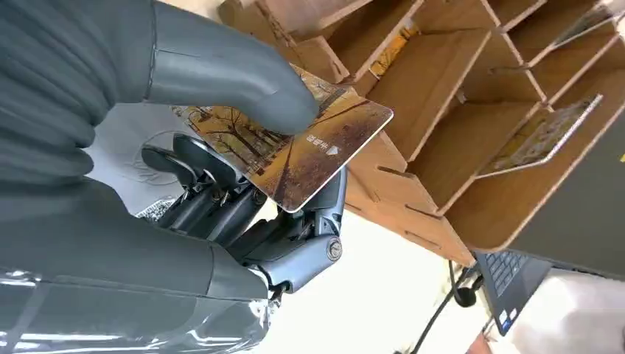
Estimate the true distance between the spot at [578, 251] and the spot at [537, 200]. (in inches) ~6.8in.
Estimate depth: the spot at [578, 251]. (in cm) ~28.4cm.
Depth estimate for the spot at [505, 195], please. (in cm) ~18.3cm.
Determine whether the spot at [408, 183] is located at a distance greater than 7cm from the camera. Yep.
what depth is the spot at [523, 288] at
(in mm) ~502mm.
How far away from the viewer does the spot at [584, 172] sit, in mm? ~345mm.
